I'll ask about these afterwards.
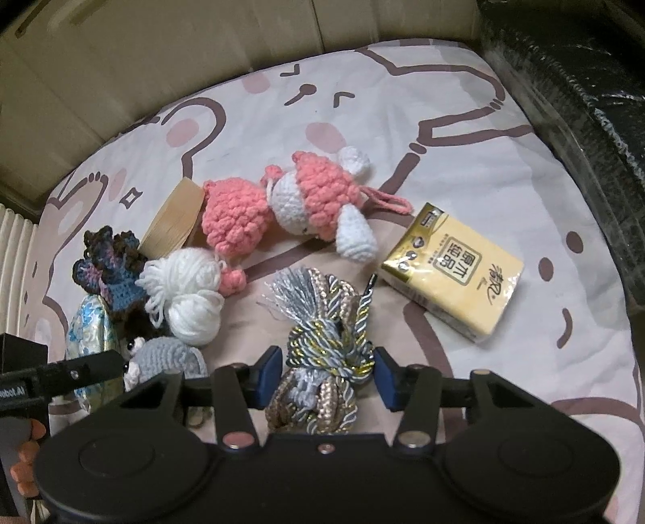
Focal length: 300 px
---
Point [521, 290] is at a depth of 17.2 centimetres.
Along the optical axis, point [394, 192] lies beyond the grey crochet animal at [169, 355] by 5.4 centimetres.
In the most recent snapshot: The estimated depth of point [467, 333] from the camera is 15.9 centimetres.
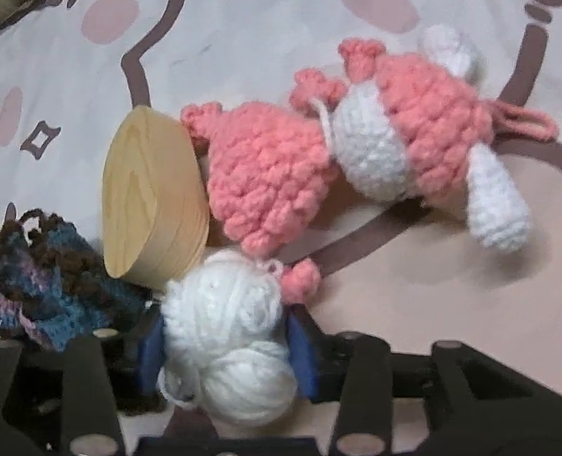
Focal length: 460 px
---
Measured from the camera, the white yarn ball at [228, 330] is 12.5 centimetres away.
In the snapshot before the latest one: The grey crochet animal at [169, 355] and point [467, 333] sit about 17.4 centimetres from each other.
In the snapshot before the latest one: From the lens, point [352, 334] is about 13.8 centimetres away.
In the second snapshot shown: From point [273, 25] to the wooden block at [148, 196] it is 12.2 centimetres.
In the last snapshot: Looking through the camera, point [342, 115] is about 15.3 centimetres away.
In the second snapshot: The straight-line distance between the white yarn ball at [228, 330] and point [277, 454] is 6.8 centimetres.
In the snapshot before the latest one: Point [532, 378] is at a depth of 15.1 centimetres.
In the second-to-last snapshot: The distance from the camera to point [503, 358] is 15.9 centimetres.
